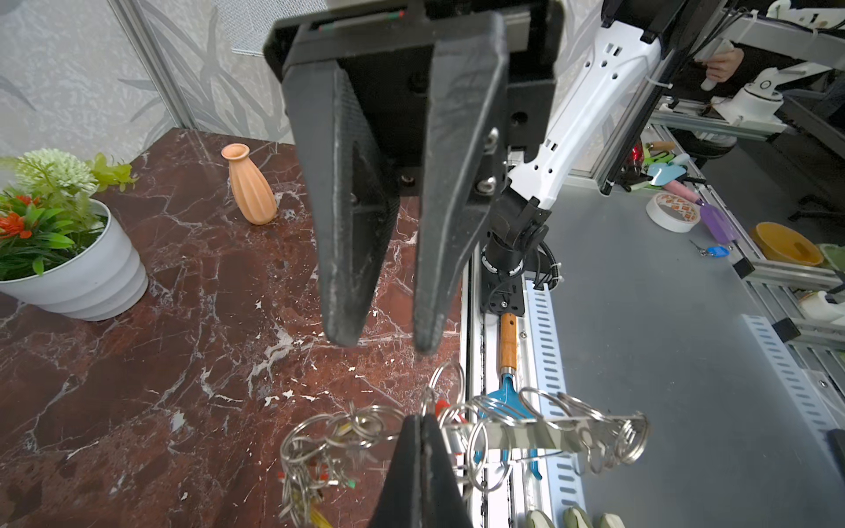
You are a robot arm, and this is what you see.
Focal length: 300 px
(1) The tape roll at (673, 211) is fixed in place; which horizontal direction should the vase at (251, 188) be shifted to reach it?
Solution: Right.
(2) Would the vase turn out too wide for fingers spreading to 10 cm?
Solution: No.
